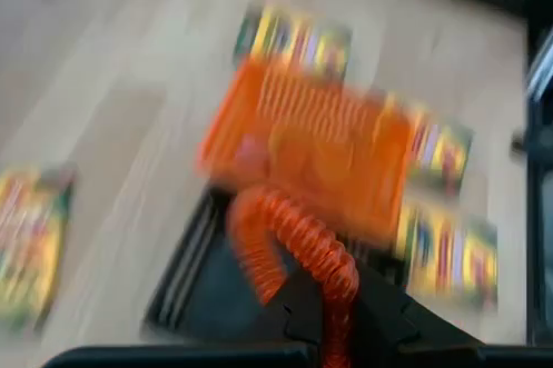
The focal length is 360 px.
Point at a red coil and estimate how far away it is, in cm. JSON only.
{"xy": [306, 242], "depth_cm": 8.8}
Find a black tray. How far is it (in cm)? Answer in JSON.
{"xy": [205, 306], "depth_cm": 26.9}
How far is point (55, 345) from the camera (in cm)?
24.1
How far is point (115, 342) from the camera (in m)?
0.25
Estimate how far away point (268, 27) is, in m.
0.37
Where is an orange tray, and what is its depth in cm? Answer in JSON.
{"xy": [310, 138], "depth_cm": 33.9}
